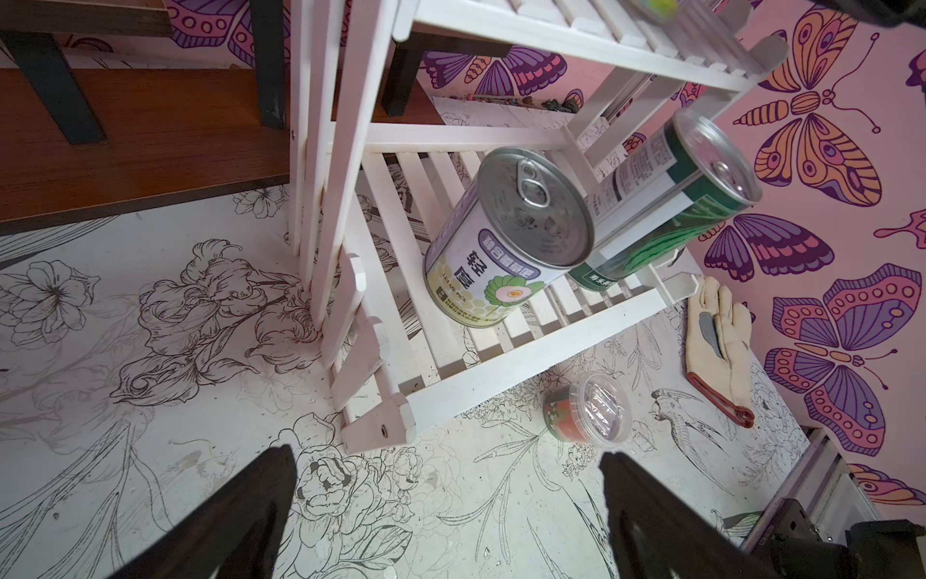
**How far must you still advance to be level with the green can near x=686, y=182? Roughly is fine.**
about 6 inches

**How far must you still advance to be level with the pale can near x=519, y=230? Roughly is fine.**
about 4 inches

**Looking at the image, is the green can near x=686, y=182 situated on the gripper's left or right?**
right

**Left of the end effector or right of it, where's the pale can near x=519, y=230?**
right

